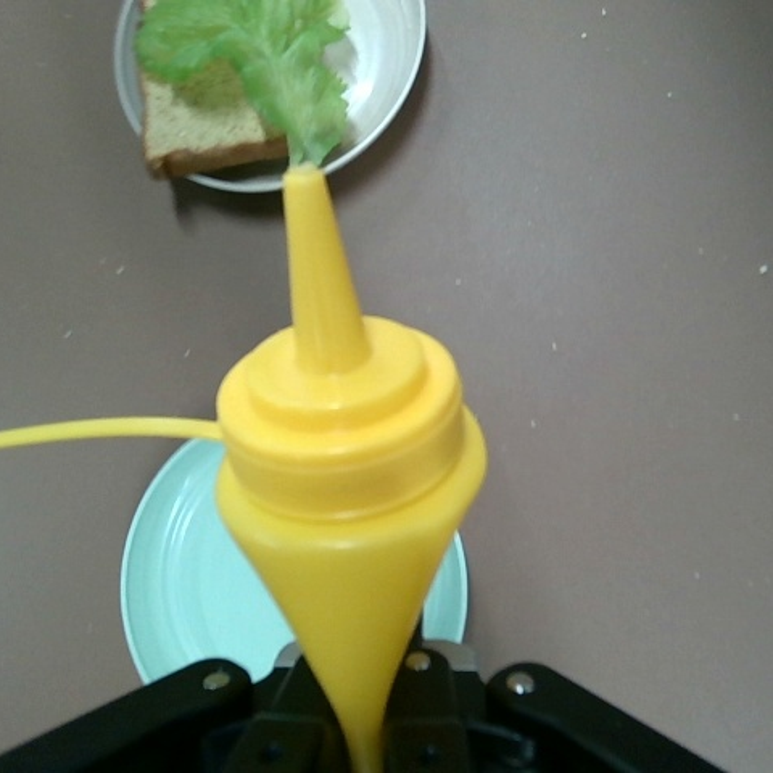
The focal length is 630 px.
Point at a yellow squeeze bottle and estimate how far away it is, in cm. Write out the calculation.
Pixel: (351, 475)
Opposite edges: (222, 435), (466, 510)
Size in the image = sqrt((466 - 222)^2 + (510 - 435)^2) = 255 px
Actual size ≈ 3.8 cm
Distance = focal length * actual size / size in the image = 630 * 3.8 / 255 = 9.4 cm
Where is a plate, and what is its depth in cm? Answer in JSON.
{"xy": [376, 60], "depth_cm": 38.1}
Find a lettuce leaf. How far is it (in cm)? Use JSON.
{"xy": [272, 41], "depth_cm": 36.4}
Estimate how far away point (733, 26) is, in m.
0.366
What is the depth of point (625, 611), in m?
0.341
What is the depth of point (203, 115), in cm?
35.9
